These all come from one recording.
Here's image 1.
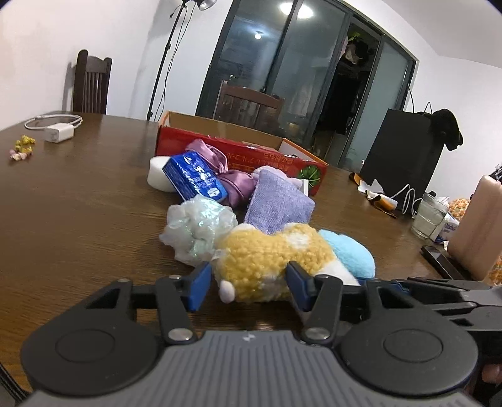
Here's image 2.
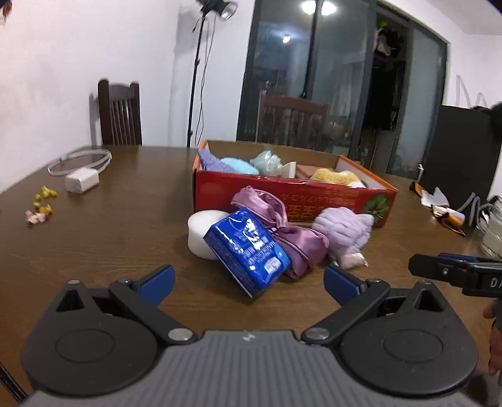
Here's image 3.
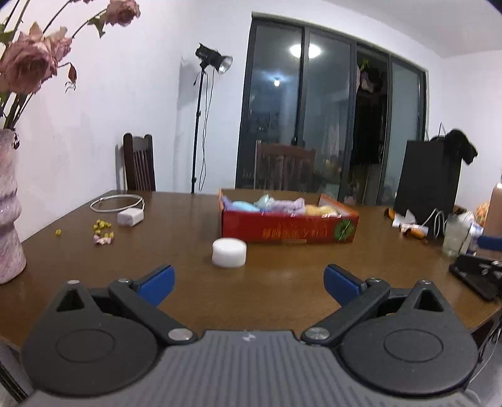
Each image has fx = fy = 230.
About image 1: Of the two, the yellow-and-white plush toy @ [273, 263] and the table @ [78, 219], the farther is the table.
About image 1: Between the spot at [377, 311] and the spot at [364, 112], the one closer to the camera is the spot at [377, 311].
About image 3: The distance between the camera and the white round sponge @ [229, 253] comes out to 0.387 m.
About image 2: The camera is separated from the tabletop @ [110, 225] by 0.274 m.
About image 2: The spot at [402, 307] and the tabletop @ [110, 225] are 0.318 m apart.
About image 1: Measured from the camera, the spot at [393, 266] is 0.307 m away.
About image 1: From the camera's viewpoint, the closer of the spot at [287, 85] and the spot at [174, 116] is the spot at [174, 116].
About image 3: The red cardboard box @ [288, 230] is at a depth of 0.501 m.
